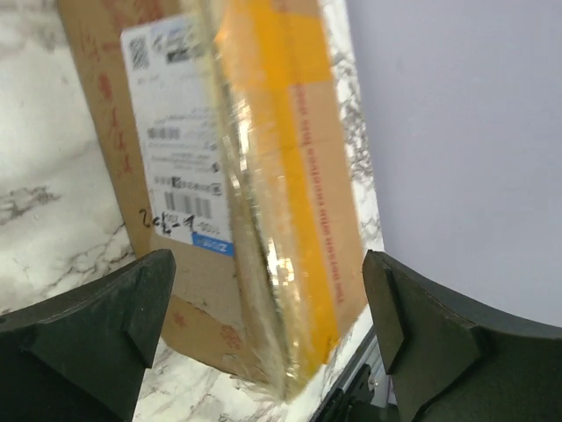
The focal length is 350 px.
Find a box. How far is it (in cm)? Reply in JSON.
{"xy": [212, 96], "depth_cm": 17.7}
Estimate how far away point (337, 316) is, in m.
0.246
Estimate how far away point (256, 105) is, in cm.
18.6
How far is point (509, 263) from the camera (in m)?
0.627
